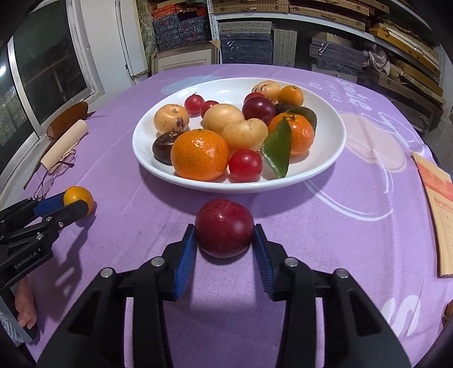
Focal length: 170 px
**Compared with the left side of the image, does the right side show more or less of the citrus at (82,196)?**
less

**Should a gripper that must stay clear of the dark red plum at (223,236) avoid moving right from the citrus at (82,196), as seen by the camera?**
yes

